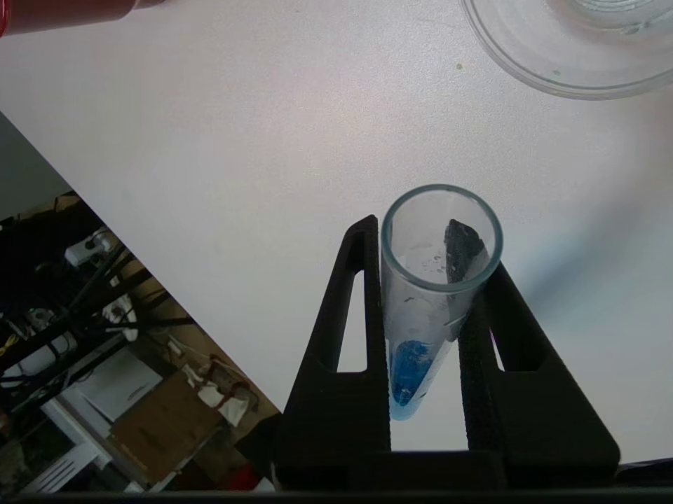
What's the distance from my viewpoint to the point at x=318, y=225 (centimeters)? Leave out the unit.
28.8
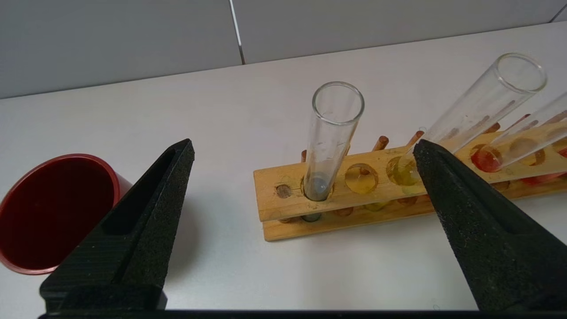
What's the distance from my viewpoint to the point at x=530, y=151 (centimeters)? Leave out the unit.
16.7
